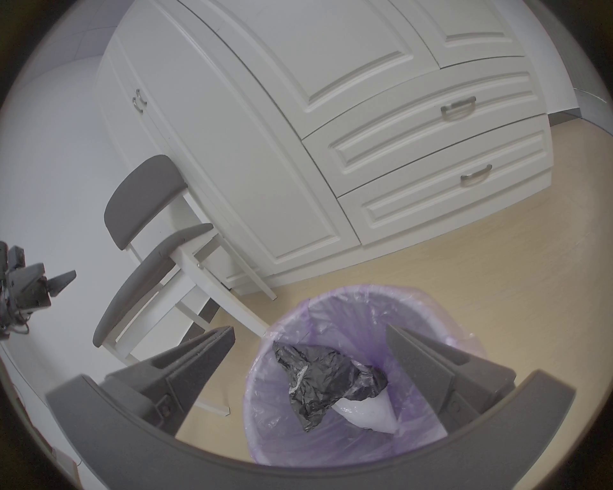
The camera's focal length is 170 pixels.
Tell me if the surface at (362, 177) is farther away than the surface at (239, 342). (Y/N) -> N
Kindly provide the distance between the surface at (239, 342) and the surface at (362, 177). Answer in centimeters. Reply in plain English. -> The vector from the surface at (239, 342) to the surface at (362, 177) has a length of 76.0 cm.
Which lies at a shorter distance from the camera: the surface at (334, 253) or the surface at (298, 180)? Reply in plain English. -> In the comparison between the surface at (334, 253) and the surface at (298, 180), the closer to the camera is the surface at (298, 180).
Estimate how far from the lens the surface at (276, 276) is. Answer in centimeters. Reply in plain English. -> The estimated depth of the surface at (276, 276) from the camera is 74.7 cm.
Compute the depth of the surface at (304, 192) in camera coordinates. Answer in centimeters. Reply in plain English. -> The estimated depth of the surface at (304, 192) from the camera is 47.1 cm.
If you measured straight from the surface at (334, 253) to the surface at (304, 192) with a ruler, what would you get in centimeters? Reply in plain English. -> Going straight from the surface at (334, 253) to the surface at (304, 192) covers 23.6 cm.
How far back from the lens is the surface at (457, 211) in centimeters? Reply in plain English. -> The distance between the camera and the surface at (457, 211) comes out to 38.5 cm.
Between the surface at (276, 276) and the surface at (298, 180), how far is it in centimeters? Reply in plain English. -> The actual distance between the surface at (298, 180) and the surface at (276, 276) is close to 45.4 cm.
